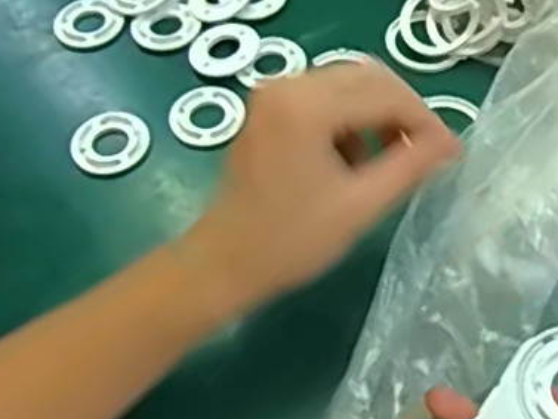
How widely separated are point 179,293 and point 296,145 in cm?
7.8

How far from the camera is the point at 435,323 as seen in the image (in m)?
0.408

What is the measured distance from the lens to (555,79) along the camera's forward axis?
0.413m

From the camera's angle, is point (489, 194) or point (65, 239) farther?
point (65, 239)

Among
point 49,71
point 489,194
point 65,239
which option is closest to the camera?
point 489,194

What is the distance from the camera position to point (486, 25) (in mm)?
517

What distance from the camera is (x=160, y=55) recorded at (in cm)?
54.9

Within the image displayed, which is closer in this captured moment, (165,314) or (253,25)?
(165,314)

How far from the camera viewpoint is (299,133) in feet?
1.111

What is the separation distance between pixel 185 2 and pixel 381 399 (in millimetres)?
310

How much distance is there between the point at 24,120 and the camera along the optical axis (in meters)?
0.521

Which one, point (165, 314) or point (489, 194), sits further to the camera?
point (489, 194)

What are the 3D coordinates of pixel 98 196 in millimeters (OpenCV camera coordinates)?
(-101, -8, 492)

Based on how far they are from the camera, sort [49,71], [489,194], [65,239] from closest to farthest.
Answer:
[489,194]
[65,239]
[49,71]

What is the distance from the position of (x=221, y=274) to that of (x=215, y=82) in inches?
8.08

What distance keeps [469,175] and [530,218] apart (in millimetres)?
37

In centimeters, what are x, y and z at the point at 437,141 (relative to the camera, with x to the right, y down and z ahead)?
(6.9, -3.0, 36.6)

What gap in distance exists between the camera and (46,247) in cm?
47.7

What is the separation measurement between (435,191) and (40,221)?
0.721 feet

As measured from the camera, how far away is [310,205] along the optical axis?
1.146ft

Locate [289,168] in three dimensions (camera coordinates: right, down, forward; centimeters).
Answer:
(0.4, -1.7, 34.3)

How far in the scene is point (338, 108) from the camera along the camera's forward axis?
34.4 centimetres

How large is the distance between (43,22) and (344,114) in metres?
0.308
